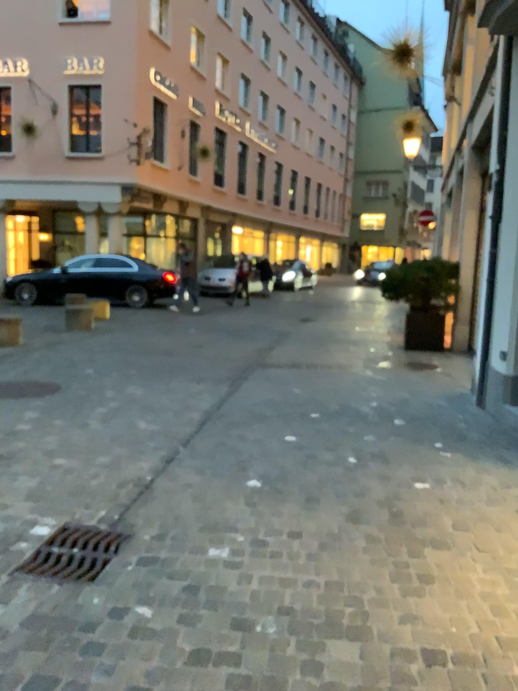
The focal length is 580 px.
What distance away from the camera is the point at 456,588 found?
2.38 meters

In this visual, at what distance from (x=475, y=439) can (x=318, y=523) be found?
190 centimetres

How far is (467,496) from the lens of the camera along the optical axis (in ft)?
10.8

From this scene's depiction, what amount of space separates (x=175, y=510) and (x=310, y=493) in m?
0.77

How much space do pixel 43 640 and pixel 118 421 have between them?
8.75 feet

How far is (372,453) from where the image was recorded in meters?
4.00

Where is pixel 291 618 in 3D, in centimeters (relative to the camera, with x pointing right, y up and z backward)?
(12, -104, -216)

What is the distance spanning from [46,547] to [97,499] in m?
0.54

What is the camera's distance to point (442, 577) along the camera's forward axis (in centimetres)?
245

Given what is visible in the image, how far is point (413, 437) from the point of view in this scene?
14.3ft

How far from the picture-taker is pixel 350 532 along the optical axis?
287 cm

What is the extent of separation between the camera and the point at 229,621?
2145mm

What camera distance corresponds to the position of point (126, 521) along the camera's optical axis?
117 inches

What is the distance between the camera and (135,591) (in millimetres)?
2352

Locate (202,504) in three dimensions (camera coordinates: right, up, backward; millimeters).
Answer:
(-303, -908, -3170)

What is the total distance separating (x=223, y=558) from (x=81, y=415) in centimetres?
250

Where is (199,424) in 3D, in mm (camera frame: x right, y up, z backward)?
(-470, -693, -4699)
